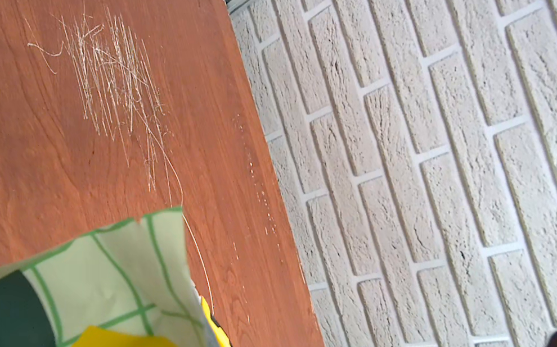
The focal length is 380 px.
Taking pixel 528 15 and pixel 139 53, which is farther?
pixel 528 15

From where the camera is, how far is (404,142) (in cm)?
66.4

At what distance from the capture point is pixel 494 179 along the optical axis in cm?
61.5

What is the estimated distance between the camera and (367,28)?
68.5 cm

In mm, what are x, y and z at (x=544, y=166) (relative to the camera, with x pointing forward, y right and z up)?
(591, 357, 4)

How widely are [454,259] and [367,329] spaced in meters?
0.187

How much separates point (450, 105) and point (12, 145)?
23.32 inches

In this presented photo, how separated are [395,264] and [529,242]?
0.182 meters

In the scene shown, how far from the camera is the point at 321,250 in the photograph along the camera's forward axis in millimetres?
727

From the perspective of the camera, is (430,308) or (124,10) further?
(430,308)

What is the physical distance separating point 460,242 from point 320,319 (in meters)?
0.276

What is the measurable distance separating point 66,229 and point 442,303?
1.908 ft

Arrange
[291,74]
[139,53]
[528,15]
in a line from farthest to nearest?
[291,74] > [528,15] > [139,53]

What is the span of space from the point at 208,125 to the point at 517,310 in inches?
20.78

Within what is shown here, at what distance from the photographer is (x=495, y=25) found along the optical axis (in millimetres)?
613

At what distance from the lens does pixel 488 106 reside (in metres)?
0.617

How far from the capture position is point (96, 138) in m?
0.375

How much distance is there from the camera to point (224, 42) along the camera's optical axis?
74.3 cm

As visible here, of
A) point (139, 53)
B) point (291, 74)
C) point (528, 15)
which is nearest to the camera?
point (139, 53)

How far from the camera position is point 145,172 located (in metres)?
0.422

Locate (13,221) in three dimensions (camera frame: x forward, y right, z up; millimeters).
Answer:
(268, -210, -35)

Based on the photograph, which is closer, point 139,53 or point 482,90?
point 139,53

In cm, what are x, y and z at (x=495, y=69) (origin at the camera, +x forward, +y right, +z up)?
(61.4, 29.9, 13.2)
